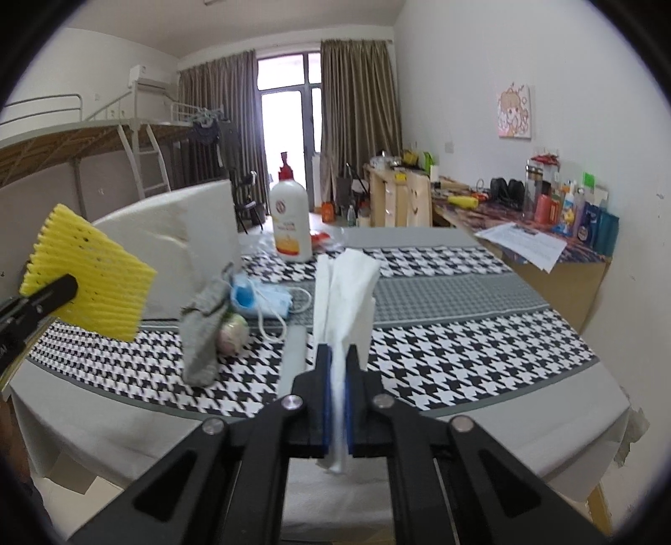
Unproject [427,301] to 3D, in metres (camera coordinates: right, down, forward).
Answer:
(0.123, 0.021, 0.330)

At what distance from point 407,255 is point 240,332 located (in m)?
0.335

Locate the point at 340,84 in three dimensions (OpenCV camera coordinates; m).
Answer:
(0.066, -2.795, 2.773)

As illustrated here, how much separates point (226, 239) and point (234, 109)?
375.6 centimetres

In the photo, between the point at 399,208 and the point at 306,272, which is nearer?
the point at 306,272

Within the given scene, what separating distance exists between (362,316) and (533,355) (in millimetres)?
243

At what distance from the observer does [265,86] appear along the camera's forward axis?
2.881 m

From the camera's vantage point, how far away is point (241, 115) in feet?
9.636

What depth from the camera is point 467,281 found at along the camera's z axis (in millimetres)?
371

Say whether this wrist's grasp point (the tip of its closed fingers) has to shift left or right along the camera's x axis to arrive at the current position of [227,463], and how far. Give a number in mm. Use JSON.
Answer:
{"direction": "left", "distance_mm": 31}

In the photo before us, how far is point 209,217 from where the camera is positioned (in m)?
0.307

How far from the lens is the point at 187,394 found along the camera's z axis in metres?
0.203

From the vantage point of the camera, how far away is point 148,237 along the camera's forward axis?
0.245 metres

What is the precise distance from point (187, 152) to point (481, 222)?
4.152 metres

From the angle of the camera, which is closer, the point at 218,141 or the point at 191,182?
the point at 218,141

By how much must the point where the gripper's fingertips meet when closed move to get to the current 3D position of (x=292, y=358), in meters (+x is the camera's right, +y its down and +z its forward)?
(-0.044, 0.034, 0.113)

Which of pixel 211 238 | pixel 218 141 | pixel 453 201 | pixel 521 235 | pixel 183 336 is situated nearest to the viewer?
pixel 183 336

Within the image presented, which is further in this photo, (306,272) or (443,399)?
(306,272)

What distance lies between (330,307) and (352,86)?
12.619 feet

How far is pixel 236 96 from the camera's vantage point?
276.9 cm

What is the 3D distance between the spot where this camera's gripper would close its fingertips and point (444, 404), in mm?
129

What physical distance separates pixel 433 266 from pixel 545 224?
737 millimetres

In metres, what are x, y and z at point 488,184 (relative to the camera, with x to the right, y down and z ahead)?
(0.948, -0.630, 1.308)

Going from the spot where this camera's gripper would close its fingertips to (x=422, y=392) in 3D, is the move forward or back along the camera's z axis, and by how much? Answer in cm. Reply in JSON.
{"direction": "forward", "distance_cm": 7.6}

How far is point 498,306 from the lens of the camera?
31.1 centimetres

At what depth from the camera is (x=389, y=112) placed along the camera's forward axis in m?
2.948

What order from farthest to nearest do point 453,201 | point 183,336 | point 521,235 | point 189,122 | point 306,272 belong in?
point 189,122, point 453,201, point 521,235, point 306,272, point 183,336
